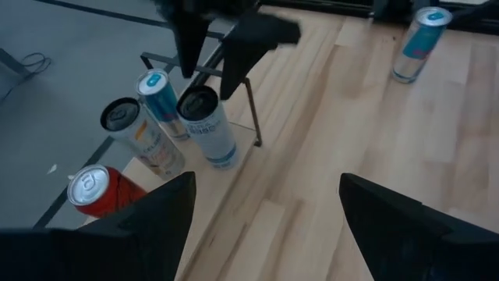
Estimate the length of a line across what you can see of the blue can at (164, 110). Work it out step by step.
Actual size ≈ 13.3 cm
Edge pixels: (147, 72), (178, 140)
Size in pixels = √((178 - 147)² + (140 - 72)²) = 75 px
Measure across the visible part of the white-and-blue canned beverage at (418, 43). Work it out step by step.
Actual size ≈ 5.3 cm
Edge pixels: (406, 36), (431, 51)
Size in pixels = √((431 - 406)² + (51 - 36)²) = 29 px
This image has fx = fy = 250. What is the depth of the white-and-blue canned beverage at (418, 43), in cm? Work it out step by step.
Depth = focal length · actual size / size in pixels = 250 · 5.3 / 29 = 45.7 cm
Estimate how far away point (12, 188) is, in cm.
158.7
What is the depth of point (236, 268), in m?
0.394
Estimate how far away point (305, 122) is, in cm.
51.4
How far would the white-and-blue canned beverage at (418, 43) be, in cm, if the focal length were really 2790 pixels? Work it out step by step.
Depth = focal length · actual size / size in pixels = 2790 · 5.3 / 29 = 509.9 cm
